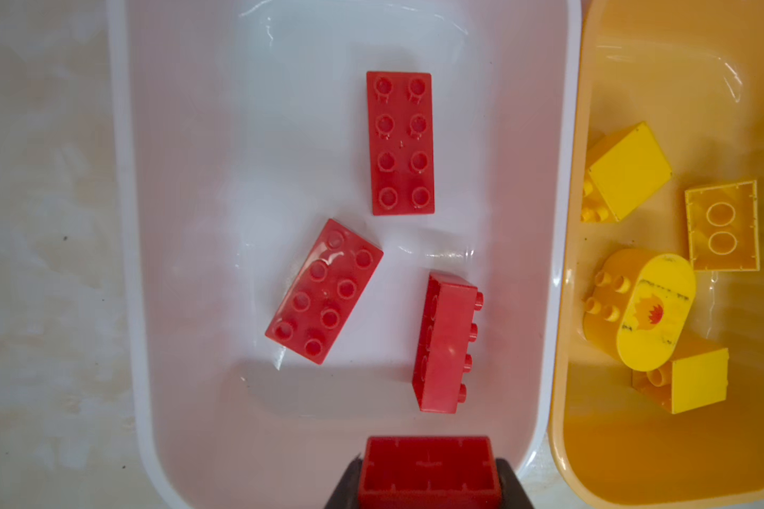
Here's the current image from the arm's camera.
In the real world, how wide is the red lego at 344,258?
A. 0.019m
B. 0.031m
B
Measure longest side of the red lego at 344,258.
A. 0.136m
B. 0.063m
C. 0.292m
B
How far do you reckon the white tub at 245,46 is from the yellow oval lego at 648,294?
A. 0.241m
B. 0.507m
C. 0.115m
A
